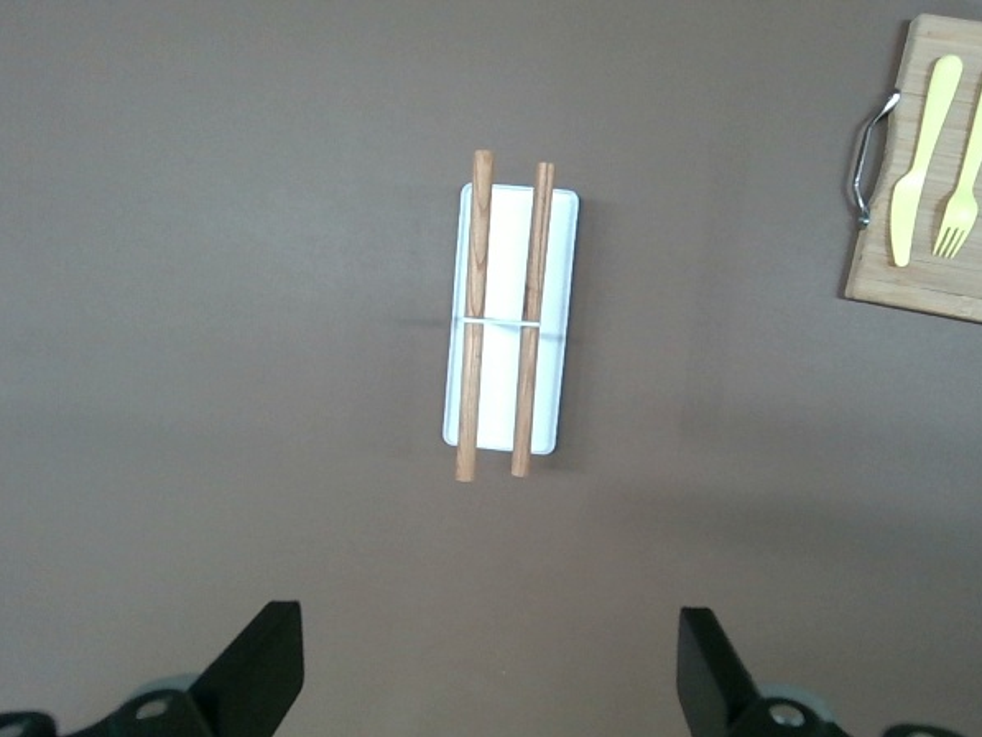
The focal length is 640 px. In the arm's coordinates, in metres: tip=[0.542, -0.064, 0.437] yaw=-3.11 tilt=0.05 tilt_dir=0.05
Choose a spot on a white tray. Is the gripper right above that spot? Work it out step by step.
White tray: pixel (510, 206)
Spot straight below the gripper: (546, 428)
Offset right in the image ≈ -0.027 m
Offset up in the image ≈ 0.196 m
Image right, in the arm's axes = (cos(yaw), sin(yaw)) = (cos(-3.11), sin(-3.11)) = (-1.000, -0.032)
Image up, in the arm's axes = (-sin(yaw), cos(yaw)) = (0.032, -1.000)
Move = offset right × image right + offset up × image up = -0.027 × (-1.000, -0.032) + 0.196 × (0.032, -1.000) = (0.033, -0.195) m
Target = tip + move = (0.542, -0.064) + (0.033, -0.195) = (0.575, -0.259) m
Distance to move = √(0.033² + (-0.195)²) = 0.198 m
Lined up (within 0.02 m)? 0.198 ≥ 0.02, so no
